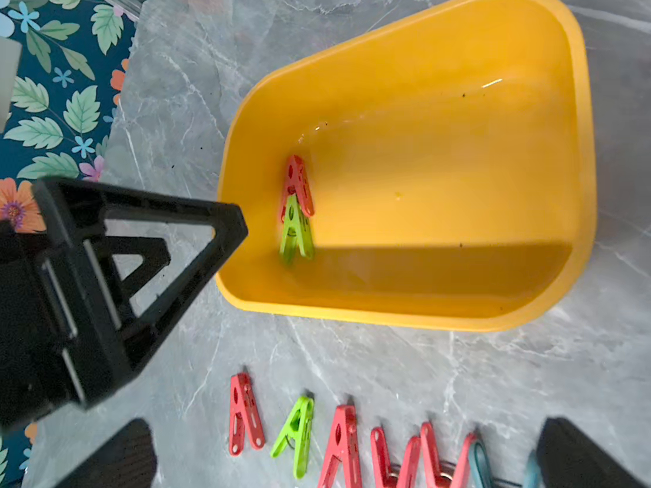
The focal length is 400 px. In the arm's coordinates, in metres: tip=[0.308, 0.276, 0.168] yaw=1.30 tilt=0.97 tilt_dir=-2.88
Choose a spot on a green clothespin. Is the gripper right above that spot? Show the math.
Green clothespin: at (297, 230)
Going straight down, the gripper lands at: (510, 397)
Error right in the image ≈ -0.142 m
Error up in the image ≈ 0.109 m
Image right, in the arm's axes = (cos(yaw), sin(yaw)) = (cos(1.30), sin(1.30)) = (0.267, 0.964)
Image up, in the arm's axes = (-sin(yaw), cos(yaw)) = (-0.964, 0.267)
Move = error right × image right + error up × image up = -0.142 × (0.267, 0.964) + 0.109 × (-0.964, 0.267) = (-0.143, -0.108) m
Goal = tip + move = (0.308, 0.276) + (-0.143, -0.108) = (0.165, 0.168) m
Length of the move = √((-0.143)² + (-0.108)²) = 0.179 m
Lined up (within 0.02 m)? 0.179 ≥ 0.02, so no
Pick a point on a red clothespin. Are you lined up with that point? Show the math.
Red clothespin: at (344, 428)
Going straight down, the gripper lands at: (510, 397)
Error right in the image ≈ -0.103 m
Error up in the image ≈ -0.022 m
Image right, in the arm's axes = (cos(yaw), sin(yaw)) = (cos(1.30), sin(1.30)) = (0.267, 0.964)
Image up, in the arm's axes = (-sin(yaw), cos(yaw)) = (-0.964, 0.267)
Move = error right × image right + error up × image up = -0.103 × (0.267, 0.964) + (-0.022) × (-0.964, 0.267) = (-0.006, -0.105) m
Goal = tip + move = (0.308, 0.276) + (-0.006, -0.105) = (0.302, 0.171) m
Length of the move = √((-0.006)² + (-0.105)²) = 0.105 m
Lined up (within 0.02 m)? 0.105 ≥ 0.02, so no
